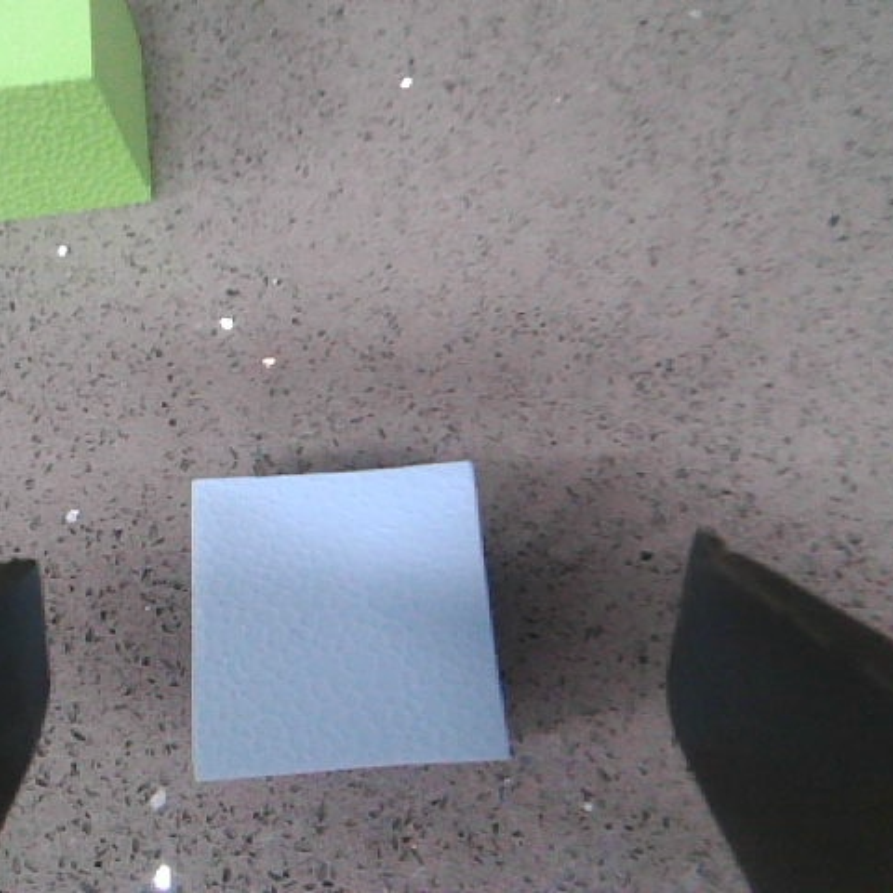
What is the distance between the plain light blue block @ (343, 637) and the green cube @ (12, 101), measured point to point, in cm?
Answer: About 15.9 centimetres apart.
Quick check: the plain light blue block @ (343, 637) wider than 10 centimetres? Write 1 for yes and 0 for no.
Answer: 0
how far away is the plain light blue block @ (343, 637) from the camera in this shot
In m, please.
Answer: Estimated at 0.181 metres.
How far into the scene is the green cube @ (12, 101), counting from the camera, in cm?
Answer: Roughly 23.4 centimetres.
